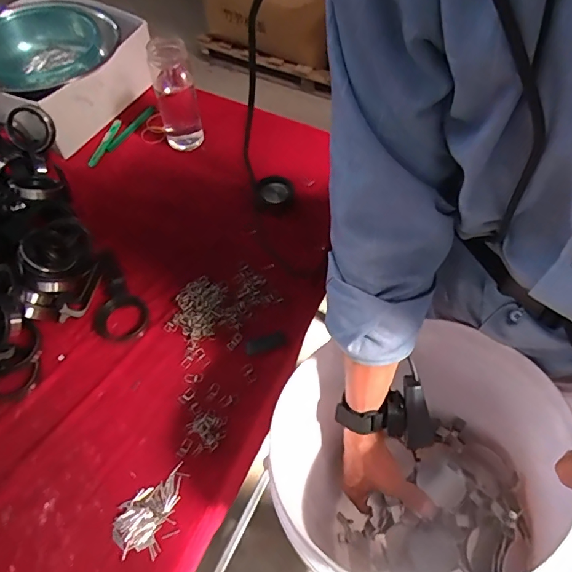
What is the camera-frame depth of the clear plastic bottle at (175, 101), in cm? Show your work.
Edge pixels: (163, 37), (187, 151)
Real size across the line of sight ≈ 19.6 cm
Apparent size = √((187 − 163)² + (151 − 37)²) = 116 px
Focal length ≈ 440 px
Depth = focal length × real size ÷ apparent size = 440 × 19.6 ÷ 116 = 74.3 cm
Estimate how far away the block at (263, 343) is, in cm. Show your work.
Edge pixels: (245, 349), (286, 337)
Real size across the line of sight ≈ 6.0 cm
Apparent size = √((286 − 245)² + (349 − 337)²) = 43 px
Depth = focal length × real size ÷ apparent size = 440 × 6.0 ÷ 43 = 61.4 cm
